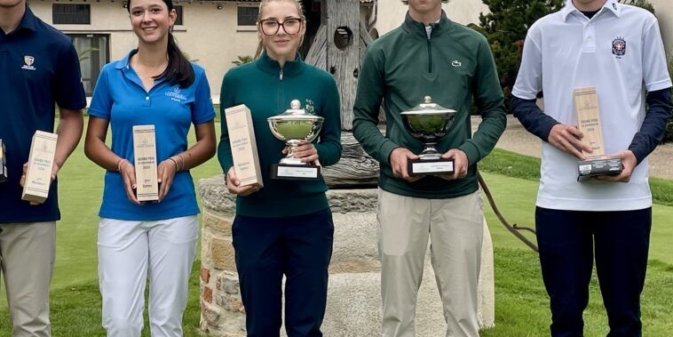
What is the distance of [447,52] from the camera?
4.21 m

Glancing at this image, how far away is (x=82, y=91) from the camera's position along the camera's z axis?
4.12 metres

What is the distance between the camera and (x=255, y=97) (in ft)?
13.7

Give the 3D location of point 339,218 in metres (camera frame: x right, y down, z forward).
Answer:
(0.02, 0.28, 5.76)

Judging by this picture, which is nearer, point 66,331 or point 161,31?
point 161,31

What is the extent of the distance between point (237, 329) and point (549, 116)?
2.76 metres

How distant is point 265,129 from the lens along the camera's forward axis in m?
4.16

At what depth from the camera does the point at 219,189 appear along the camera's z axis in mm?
5901

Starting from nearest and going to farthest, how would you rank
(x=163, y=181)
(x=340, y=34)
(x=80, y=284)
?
(x=163, y=181) → (x=340, y=34) → (x=80, y=284)

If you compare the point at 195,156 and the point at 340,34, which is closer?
the point at 195,156

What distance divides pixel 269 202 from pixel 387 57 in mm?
783

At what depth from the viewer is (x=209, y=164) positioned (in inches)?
585

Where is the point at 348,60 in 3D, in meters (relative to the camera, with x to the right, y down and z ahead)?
(0.07, -0.63, 5.90)

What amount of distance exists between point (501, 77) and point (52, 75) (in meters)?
17.5

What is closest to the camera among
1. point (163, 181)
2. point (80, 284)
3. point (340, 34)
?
point (163, 181)

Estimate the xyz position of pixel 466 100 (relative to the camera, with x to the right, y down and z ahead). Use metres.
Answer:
(0.55, -0.29, 4.26)

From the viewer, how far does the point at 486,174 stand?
47.5 feet

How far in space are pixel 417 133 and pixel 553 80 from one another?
61 cm

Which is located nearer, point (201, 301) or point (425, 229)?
point (425, 229)

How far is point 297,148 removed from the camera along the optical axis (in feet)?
13.0

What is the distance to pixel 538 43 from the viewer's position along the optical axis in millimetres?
4200

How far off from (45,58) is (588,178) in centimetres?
217

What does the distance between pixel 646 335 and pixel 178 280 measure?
341 cm
